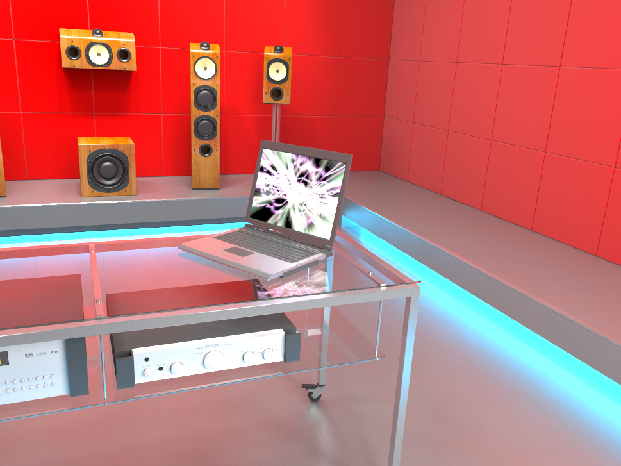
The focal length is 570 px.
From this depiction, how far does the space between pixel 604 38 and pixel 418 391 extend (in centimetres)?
218

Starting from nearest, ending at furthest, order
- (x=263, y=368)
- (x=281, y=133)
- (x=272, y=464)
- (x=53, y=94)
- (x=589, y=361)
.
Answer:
(x=263, y=368), (x=272, y=464), (x=589, y=361), (x=53, y=94), (x=281, y=133)

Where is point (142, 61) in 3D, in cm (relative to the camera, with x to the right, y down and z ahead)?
(-128, -131, 432)

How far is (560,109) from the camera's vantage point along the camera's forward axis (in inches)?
132

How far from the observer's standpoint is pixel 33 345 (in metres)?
1.18

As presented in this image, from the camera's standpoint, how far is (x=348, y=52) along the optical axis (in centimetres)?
492

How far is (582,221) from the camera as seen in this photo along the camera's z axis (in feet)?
10.7

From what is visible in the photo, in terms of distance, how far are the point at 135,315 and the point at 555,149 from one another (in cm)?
294

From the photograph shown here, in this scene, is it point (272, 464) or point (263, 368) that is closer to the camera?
point (263, 368)

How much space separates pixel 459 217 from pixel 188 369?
9.39 feet

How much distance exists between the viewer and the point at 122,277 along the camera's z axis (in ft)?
4.53

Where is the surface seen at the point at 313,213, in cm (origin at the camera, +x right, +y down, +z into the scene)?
(1, -6, 163)

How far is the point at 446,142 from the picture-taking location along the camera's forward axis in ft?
14.4

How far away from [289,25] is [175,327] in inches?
149

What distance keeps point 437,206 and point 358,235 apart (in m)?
0.61

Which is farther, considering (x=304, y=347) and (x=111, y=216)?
(x=111, y=216)

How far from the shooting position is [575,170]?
10.7 feet

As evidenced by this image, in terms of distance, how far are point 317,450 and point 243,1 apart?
3678 mm

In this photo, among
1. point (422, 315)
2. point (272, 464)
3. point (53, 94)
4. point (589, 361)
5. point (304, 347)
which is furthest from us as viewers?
point (53, 94)

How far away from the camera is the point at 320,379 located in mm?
2083

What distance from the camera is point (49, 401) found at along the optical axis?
1233 millimetres

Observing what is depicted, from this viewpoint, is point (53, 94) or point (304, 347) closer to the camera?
point (304, 347)

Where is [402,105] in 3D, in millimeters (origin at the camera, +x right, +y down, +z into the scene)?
(798, -1103, 4924)
